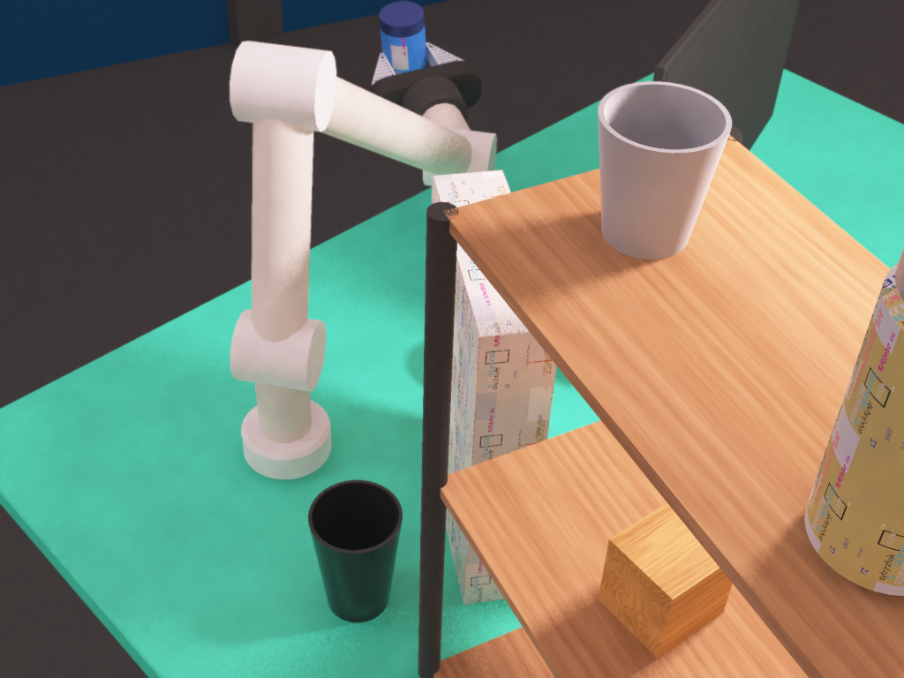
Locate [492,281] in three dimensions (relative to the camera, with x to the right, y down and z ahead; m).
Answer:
(0.022, -0.031, 0.655)

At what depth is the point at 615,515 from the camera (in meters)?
0.825

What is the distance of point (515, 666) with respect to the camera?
39.34 inches

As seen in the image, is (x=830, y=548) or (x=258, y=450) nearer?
(x=830, y=548)

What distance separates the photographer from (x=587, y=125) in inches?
64.17

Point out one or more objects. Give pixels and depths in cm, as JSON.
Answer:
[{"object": "cup", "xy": [654, 178], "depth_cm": 61.9}, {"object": "block", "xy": [661, 581], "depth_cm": 71.1}]

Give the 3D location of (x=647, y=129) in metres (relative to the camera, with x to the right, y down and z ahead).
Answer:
(0.107, -0.115, 0.669)

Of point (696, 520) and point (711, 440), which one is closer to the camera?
point (696, 520)

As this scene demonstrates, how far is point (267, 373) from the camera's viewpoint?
1070 mm

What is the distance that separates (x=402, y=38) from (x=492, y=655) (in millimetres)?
734

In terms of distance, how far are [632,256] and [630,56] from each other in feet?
10.255

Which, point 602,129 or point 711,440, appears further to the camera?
point 602,129

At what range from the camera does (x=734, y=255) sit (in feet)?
2.193

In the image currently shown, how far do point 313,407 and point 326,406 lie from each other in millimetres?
51

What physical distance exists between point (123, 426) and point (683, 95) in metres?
0.736

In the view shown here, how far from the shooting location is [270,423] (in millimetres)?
1125

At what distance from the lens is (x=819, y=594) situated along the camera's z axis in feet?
1.645

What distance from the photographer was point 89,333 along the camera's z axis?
2.674 m
